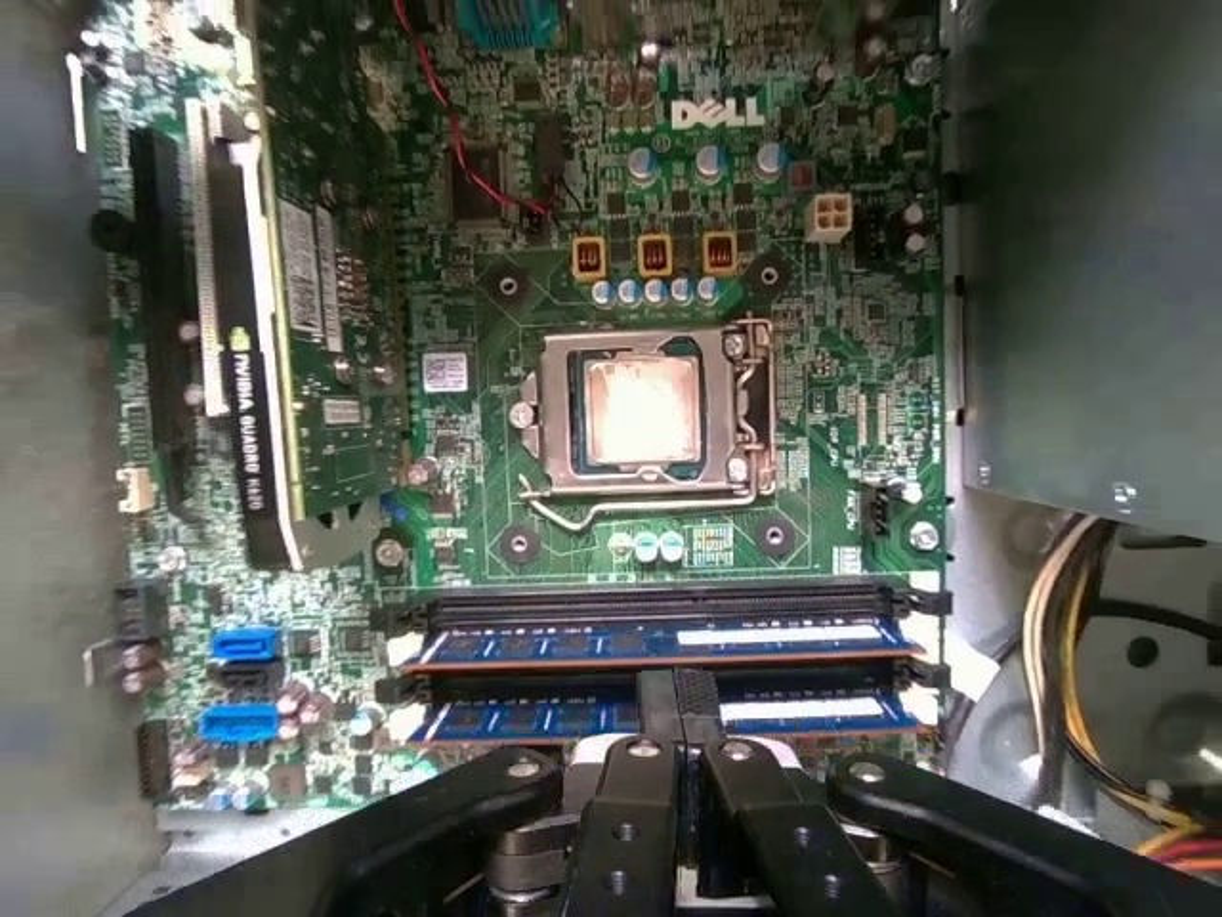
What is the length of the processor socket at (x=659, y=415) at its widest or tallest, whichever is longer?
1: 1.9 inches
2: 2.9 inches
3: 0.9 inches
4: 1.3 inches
2
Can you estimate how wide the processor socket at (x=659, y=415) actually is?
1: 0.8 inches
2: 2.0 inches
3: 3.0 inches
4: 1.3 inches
2
